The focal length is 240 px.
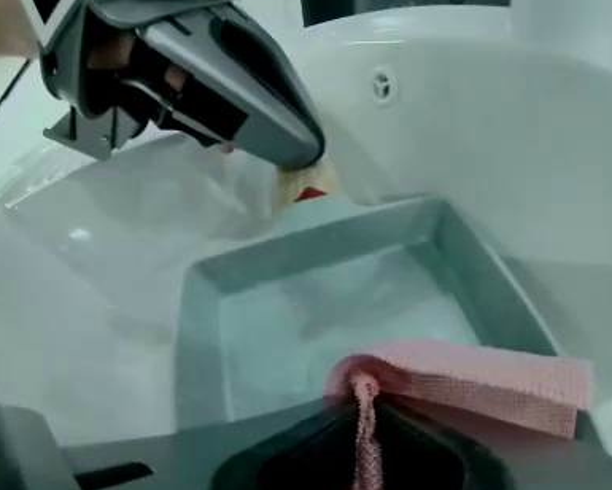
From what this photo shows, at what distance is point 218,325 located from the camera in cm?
14.0

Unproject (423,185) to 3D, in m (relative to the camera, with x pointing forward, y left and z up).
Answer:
(0.141, -0.074, 0.041)

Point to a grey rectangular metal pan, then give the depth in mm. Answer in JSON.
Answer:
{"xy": [209, 336], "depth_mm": 127}

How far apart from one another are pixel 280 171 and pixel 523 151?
134 mm

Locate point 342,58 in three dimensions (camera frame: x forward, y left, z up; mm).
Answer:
(167, -20, 147)

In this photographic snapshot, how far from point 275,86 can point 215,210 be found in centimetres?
12.2

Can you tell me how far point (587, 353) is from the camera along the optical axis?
0.201ft

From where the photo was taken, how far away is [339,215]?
134 millimetres

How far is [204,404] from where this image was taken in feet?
0.321

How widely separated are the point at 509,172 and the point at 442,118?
4.8cm

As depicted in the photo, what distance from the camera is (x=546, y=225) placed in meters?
0.077

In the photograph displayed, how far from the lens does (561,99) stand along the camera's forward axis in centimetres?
5.5

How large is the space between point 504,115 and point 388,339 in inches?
4.98

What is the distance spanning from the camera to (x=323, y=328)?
127 mm

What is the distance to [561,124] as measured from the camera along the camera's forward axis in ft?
0.193

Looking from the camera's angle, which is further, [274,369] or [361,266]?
[361,266]

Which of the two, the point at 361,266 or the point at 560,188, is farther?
the point at 361,266

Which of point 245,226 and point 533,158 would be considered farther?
point 245,226

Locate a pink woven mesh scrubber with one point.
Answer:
[487, 379]
